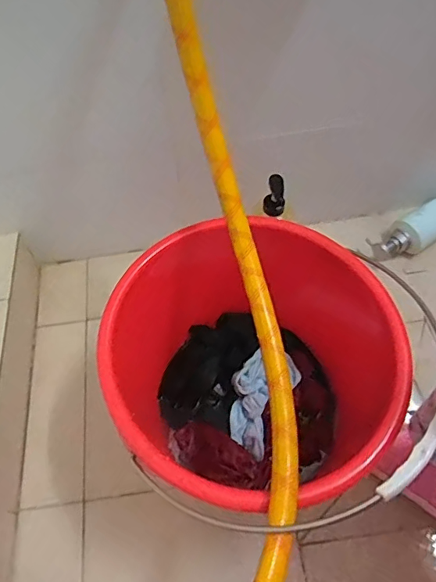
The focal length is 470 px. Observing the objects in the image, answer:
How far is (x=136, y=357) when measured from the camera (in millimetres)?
708

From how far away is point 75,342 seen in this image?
0.847 metres

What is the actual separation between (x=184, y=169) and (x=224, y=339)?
299 mm

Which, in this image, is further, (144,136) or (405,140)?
(405,140)

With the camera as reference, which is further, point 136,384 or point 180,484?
point 136,384

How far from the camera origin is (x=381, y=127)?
1.011m

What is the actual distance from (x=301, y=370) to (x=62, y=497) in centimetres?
40.4

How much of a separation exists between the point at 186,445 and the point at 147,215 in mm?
426

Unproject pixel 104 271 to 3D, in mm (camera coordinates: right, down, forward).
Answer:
(-220, -38, 898)

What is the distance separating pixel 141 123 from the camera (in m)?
0.724

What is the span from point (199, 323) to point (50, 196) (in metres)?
0.367

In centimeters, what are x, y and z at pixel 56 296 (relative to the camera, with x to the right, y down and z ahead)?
(-31.4, 0.9, 90.6)

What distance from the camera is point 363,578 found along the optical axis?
2.240 ft

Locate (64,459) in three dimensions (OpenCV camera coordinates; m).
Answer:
(-0.242, 0.261, 0.757)

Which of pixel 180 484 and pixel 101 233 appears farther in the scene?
pixel 101 233

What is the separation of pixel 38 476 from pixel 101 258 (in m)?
0.392

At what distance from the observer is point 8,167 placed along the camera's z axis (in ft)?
2.529

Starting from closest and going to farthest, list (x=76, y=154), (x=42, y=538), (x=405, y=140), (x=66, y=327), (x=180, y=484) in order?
(x=180, y=484) < (x=42, y=538) < (x=76, y=154) < (x=66, y=327) < (x=405, y=140)

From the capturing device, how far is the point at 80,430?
78.0 cm

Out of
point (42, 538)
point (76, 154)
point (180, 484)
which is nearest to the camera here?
point (180, 484)

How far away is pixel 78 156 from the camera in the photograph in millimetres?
779

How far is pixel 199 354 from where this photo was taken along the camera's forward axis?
730mm

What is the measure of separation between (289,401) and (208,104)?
0.305 meters
